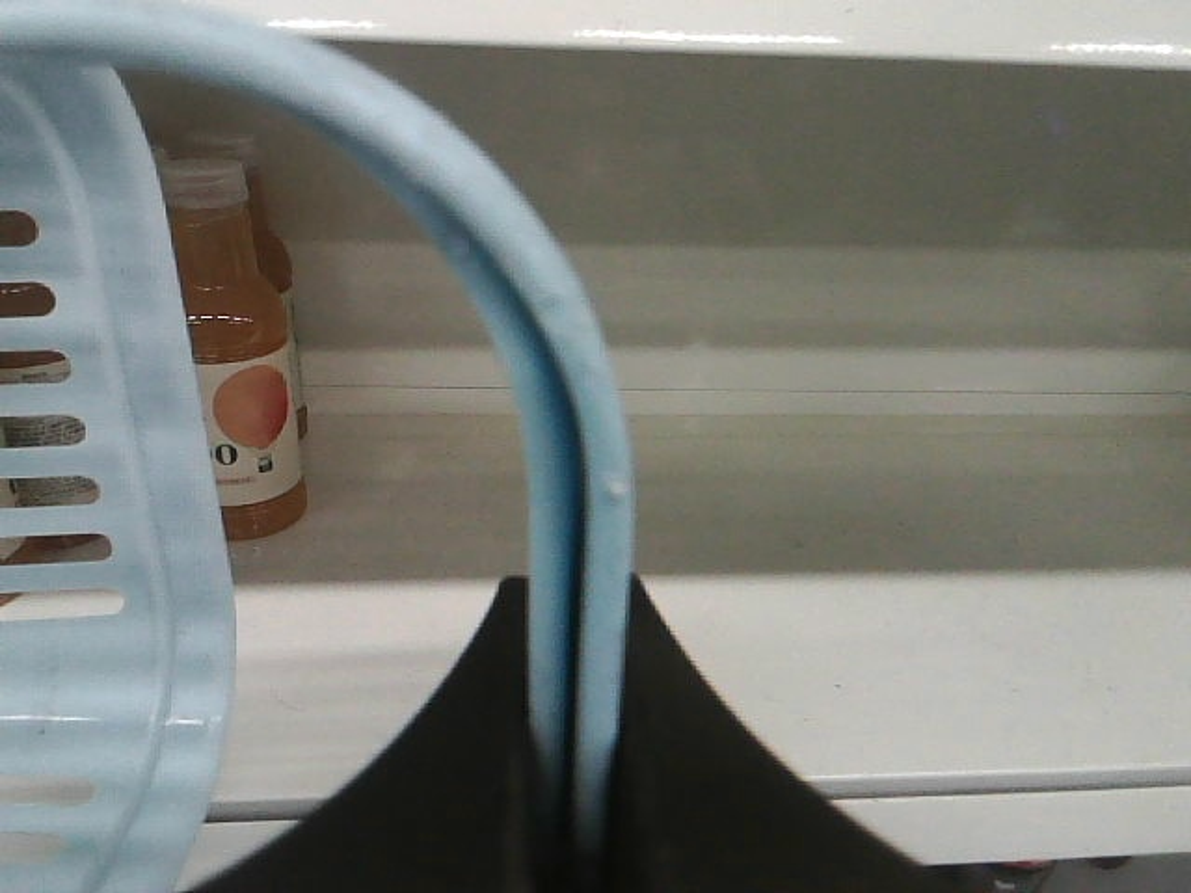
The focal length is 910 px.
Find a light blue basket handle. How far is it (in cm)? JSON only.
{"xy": [561, 408], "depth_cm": 8.9}
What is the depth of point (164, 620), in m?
0.226
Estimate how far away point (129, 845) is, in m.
0.243
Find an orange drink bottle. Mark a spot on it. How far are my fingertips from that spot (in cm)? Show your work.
Where the fingertips would meet: at (576, 636), depth ≈ 12.0 cm
Orange drink bottle: at (239, 363), depth ≈ 42.6 cm
Ahead = object depth − fingertip depth = 42.6 − 12.0 = 30.6 cm
Right of the fingertips ≈ -15.6 cm
Down from the fingertips ≈ -5.1 cm
Total distance = √(ahead² + right² + down²) = √(30.6² + (-15.6)² + (-5.1)²) = 34.7 cm
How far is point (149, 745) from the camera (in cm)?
24.6
